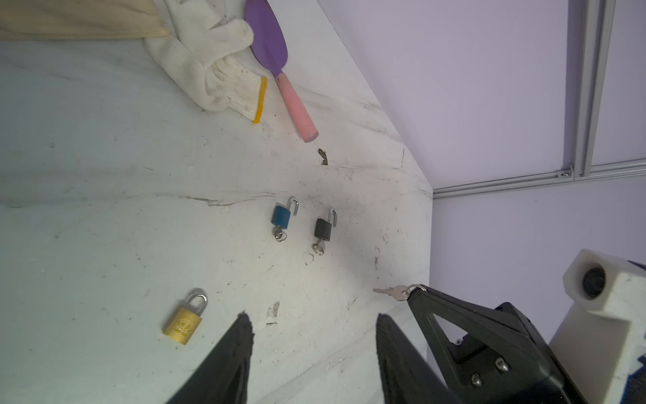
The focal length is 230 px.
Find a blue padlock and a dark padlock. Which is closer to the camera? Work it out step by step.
Blue padlock: at (281, 215), depth: about 31.5 cm
Dark padlock: at (324, 226), depth: about 37.9 cm
Depths: 31.5 < 37.9
Closer: blue padlock
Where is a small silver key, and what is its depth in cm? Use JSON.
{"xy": [395, 291], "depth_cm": 19.9}
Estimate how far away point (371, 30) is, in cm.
49.8
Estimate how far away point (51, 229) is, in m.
0.17
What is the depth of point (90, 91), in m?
0.20
